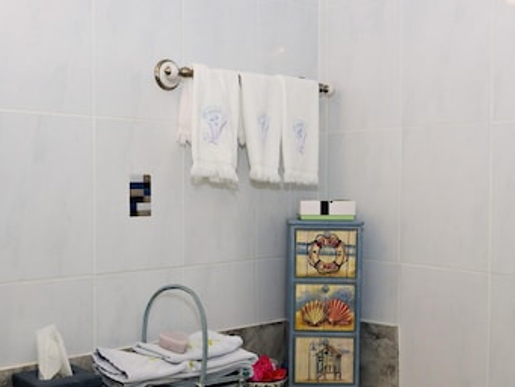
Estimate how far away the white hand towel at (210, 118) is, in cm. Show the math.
Opposite edges: (215, 68), (210, 183)
True span: about 27.5 cm
Span in the image = sqrt((215 - 210)^2 + (183 - 68)^2) = 115 px
Focal length: about 760 px
Distance from the camera = focal length * true span / span in the image = 760 * 27.5 / 115 = 181.7 cm
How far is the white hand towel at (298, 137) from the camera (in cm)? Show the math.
Opposite edges: (300, 78), (301, 185)
True span: about 28.0 cm
Span in the image = sqrt((301 - 300)^2 + (185 - 78)^2) = 107 px
Distance from the camera = focal length * true span / span in the image = 760 * 28.0 / 107 = 198.9 cm
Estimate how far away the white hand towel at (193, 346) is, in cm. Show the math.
Opposite edges: (135, 351), (241, 337)
True span: about 23.1 cm
Span in the image = sqrt((241 - 135)^2 + (351 - 337)^2) = 107 px
Distance from the camera = focal length * true span / span in the image = 760 * 23.1 / 107 = 164.1 cm
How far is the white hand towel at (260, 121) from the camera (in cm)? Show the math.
Opposite edges: (260, 73), (260, 183)
True span: about 27.6 cm
Span in the image = 183 - 73 = 110 px
Distance from the camera = focal length * true span / span in the image = 760 * 27.6 / 110 = 190.7 cm
